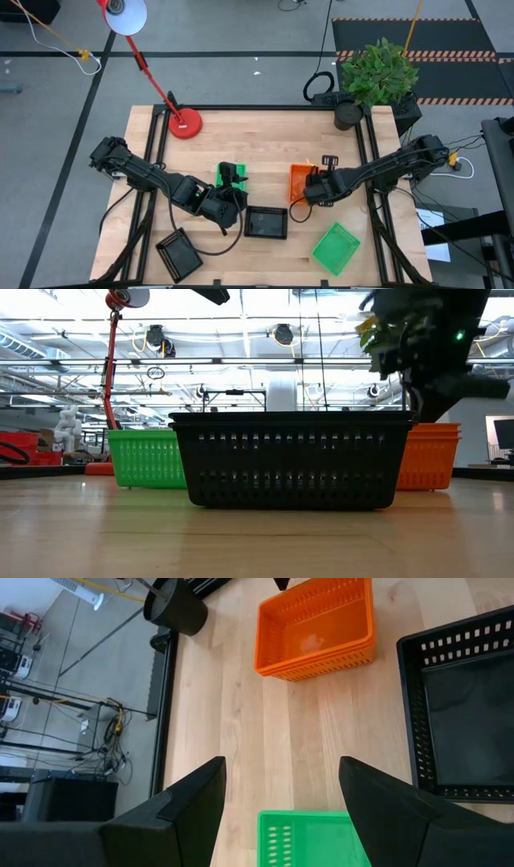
[request] What's the remaining forward stroke to the black basket seen at column 470, row 718?
[reply] Close to 5.7 inches.
[request] Looking at the image, does the black basket seen at column 470, row 718 sit to the right of the end effector? Yes or no?
[reply] Yes
